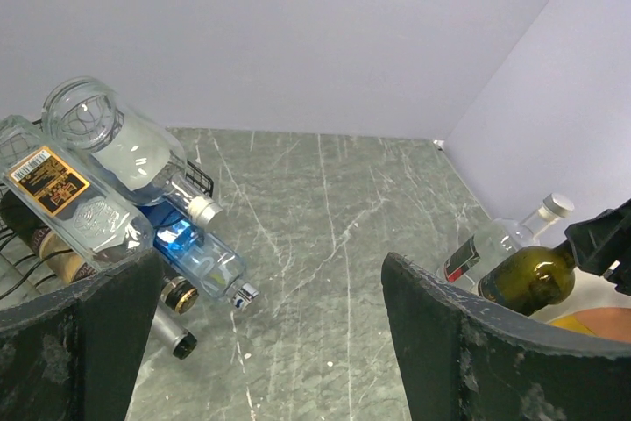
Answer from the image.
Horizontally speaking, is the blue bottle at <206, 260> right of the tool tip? no
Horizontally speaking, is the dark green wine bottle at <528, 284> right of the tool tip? yes
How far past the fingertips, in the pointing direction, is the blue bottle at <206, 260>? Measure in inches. Roughly 6.6 in.
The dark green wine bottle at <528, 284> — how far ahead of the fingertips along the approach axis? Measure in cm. Around 13.8 cm forward.
